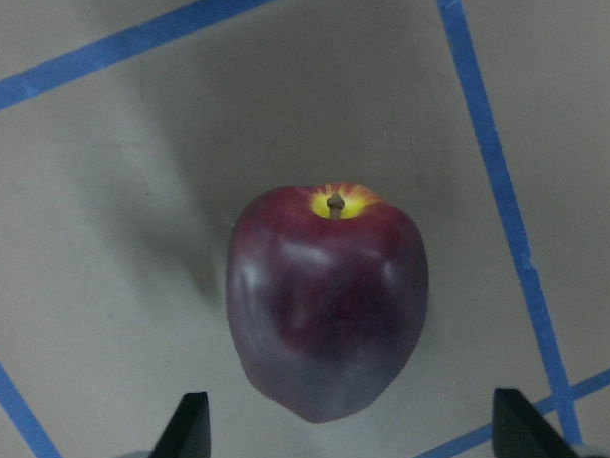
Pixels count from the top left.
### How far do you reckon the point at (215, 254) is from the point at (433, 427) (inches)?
5.7

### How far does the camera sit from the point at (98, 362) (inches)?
8.2

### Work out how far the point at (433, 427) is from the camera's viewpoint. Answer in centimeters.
23.9

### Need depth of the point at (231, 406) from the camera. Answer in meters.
0.221

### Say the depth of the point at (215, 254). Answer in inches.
8.1

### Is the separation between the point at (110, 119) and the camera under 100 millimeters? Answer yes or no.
No

